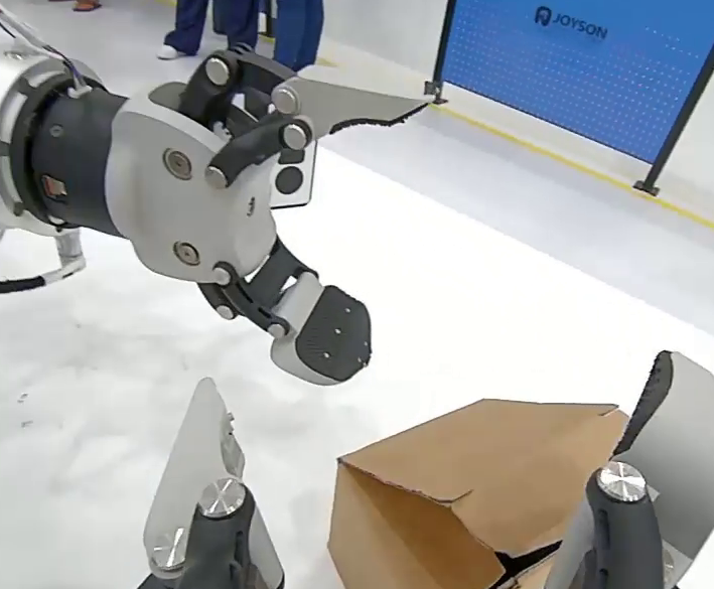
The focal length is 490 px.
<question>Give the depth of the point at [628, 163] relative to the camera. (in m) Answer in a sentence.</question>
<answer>The point at [628, 163] has a depth from the camera of 2.697 metres.</answer>
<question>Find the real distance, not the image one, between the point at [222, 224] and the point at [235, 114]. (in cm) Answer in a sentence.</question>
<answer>The distance separating the point at [222, 224] and the point at [235, 114] is roughly 4.1 centimetres.</answer>
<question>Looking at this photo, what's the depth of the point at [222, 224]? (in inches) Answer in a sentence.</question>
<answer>From the viewpoint of this photo, the point at [222, 224] is 8.1 inches away.</answer>
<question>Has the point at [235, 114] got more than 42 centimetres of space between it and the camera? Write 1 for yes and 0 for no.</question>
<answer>0</answer>
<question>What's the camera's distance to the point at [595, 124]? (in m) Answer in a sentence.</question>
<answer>Measured from the camera, the point at [595, 124] is 2.723 metres away.</answer>
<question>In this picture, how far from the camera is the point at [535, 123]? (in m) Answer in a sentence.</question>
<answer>Relative to the camera, the point at [535, 123] sits at a depth of 2.933 metres.</answer>
